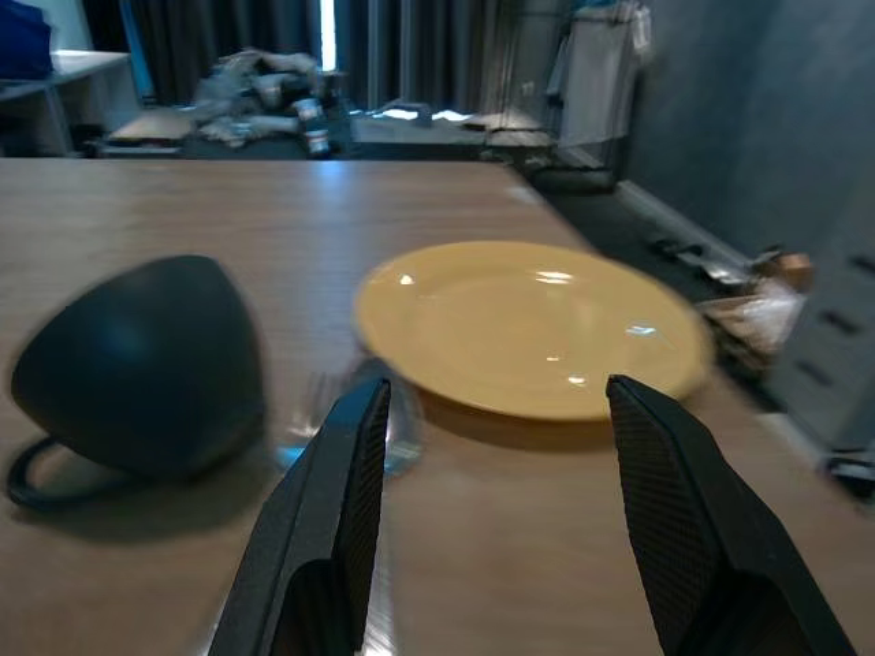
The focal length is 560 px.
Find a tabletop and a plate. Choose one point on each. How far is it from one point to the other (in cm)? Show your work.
Tabletop: at (40, 473), depth ≈ 22.9 cm
Plate: at (532, 321), depth ≈ 34.5 cm
Gap in the image plane ≈ 23.1 cm
Depth gap = 34.5 - 22.9 = 11.6 cm
Straight-line distance = √(gap in the image plane² + depth gap²) = √(23.1² + 11.6²) = 25.8 cm
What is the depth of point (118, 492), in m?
0.221
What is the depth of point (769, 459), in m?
0.255
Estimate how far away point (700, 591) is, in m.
0.071
